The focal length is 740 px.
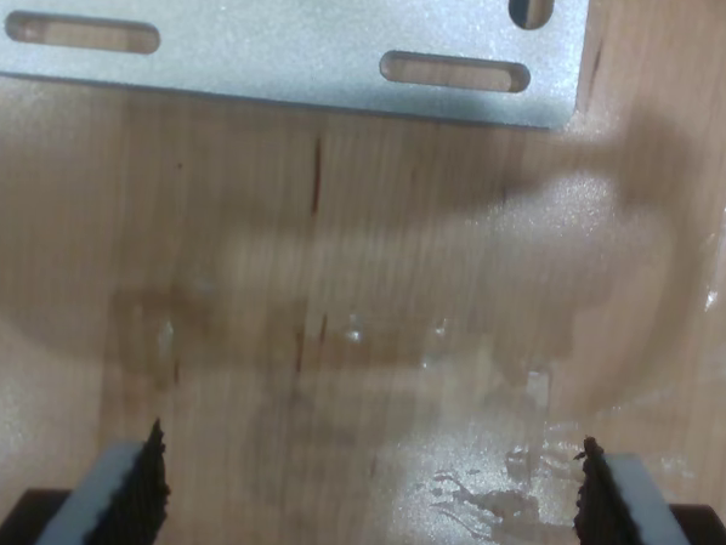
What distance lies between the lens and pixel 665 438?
182mm

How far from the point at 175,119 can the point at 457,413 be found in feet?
0.316

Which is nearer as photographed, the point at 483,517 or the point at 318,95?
the point at 318,95

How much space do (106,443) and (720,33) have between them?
0.172 metres

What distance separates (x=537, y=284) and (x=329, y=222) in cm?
5.2

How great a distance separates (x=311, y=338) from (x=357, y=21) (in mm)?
73

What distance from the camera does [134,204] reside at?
0.566ft

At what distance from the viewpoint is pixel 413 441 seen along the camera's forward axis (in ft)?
0.600

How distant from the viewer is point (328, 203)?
17.2 cm

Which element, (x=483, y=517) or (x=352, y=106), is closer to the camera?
(x=352, y=106)

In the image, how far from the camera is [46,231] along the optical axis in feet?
0.568

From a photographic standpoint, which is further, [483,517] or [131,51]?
[483,517]

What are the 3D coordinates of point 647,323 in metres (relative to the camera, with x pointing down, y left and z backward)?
(0.012, -0.068, -0.177)

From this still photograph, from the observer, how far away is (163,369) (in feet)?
0.589

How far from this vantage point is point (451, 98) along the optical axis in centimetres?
16.5

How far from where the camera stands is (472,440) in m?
0.183

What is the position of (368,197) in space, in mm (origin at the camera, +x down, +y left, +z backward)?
(-18, -1, -172)

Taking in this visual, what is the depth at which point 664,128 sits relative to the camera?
169mm

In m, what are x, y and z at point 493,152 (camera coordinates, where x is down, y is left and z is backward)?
(-0.028, -0.030, -0.170)
